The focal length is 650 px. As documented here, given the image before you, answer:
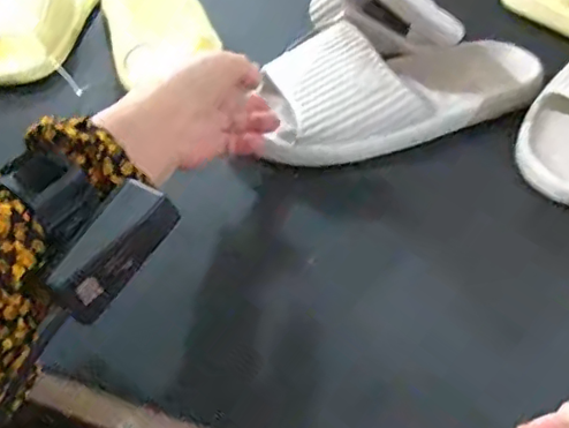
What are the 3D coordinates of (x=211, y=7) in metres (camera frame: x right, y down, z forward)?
(-0.121, -0.326, 1.019)

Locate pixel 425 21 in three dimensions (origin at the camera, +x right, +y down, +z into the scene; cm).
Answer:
(10.4, -14.7, 51.5)

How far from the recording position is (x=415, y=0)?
0.503m

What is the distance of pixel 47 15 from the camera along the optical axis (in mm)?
623

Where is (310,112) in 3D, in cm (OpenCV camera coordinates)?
(1.7, -7.7, 50.0)

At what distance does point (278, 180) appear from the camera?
0.480m

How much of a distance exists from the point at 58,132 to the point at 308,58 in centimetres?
25.9

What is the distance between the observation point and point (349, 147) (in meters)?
0.494

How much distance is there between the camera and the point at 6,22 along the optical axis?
0.651 metres

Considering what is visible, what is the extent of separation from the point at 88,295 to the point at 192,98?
0.148 metres

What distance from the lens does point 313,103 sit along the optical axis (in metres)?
0.505

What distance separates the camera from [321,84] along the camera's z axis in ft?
1.684

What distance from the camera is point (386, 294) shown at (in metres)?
0.467

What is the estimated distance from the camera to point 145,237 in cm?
30.4
